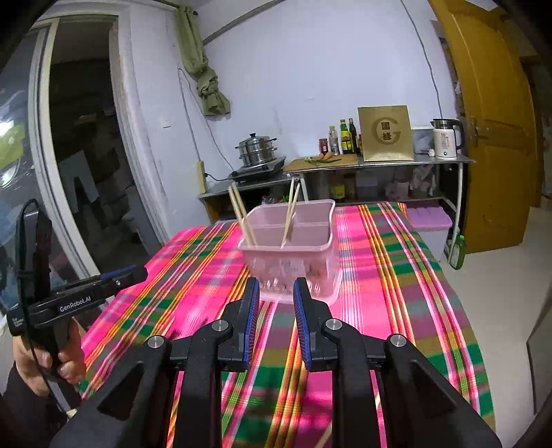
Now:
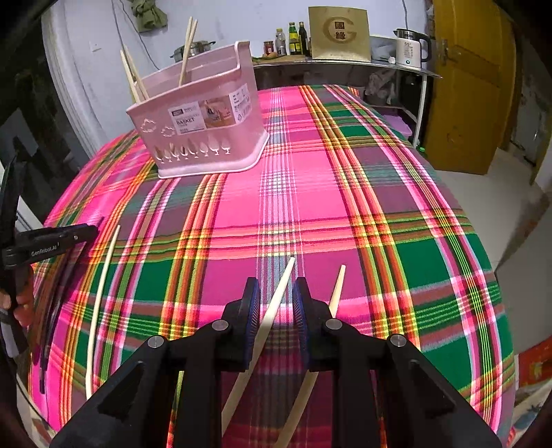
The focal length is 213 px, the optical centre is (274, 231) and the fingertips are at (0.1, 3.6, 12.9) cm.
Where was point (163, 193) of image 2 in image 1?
[265, 313]
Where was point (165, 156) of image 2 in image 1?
[266, 285]
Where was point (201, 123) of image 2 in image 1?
[303, 273]
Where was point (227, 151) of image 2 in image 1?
[317, 292]
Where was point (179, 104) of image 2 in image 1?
[288, 258]
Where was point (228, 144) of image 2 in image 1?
[319, 287]
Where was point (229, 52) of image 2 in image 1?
[321, 214]
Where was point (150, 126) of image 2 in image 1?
[260, 265]
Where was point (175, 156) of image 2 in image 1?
[276, 288]
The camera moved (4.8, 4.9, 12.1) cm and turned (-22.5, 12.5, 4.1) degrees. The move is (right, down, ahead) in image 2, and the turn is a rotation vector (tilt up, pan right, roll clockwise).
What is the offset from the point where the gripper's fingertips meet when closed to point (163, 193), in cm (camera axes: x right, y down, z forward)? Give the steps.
Match in image 1: (265, 313)
Lens distortion: too large to triangulate
Estimated depth ≈ 22.6 cm
Right of the camera ≈ -13.3 cm
Down from the camera ≈ -4.5 cm
From the fingertips = (right, down, depth) - fingertips = (-13.3, -4.5, 22.6) - (0.1, 3.6, 12.9) = (-13.4, -8.1, 9.7) cm
Between the fingers? no
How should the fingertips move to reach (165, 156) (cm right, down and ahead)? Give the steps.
Match in image 1: (266, 285)
Lens distortion: too large to triangulate
Estimated depth ≈ 22.8 cm
Right of the camera ≈ -13.6 cm
Down from the camera ≈ -9.2 cm
From the fingertips = (right, down, depth) - fingertips = (-13.6, -9.2, 22.8) - (0.1, 3.6, 12.9) = (-13.7, -12.8, 9.9) cm
Between the fingers? no
